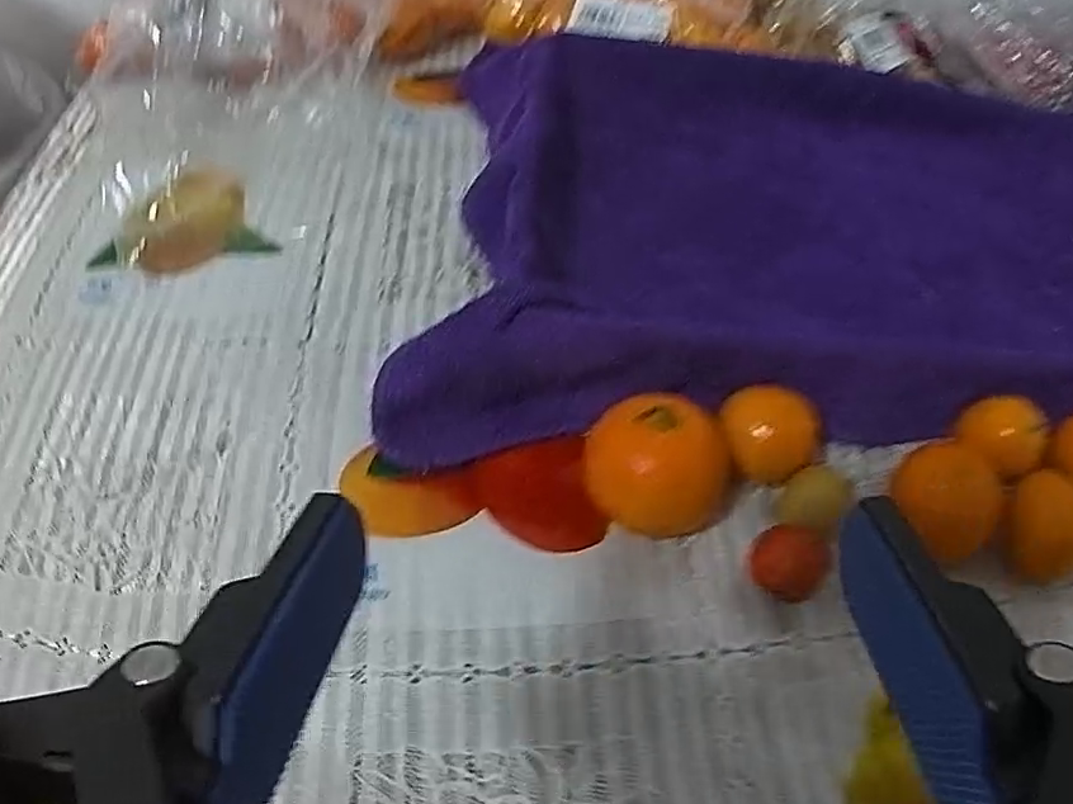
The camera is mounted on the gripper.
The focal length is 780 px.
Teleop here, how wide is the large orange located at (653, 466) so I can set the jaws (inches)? roughly 1.7 in
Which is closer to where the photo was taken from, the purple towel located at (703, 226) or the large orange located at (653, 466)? the large orange
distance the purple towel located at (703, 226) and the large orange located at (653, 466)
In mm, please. roughly 145 mm
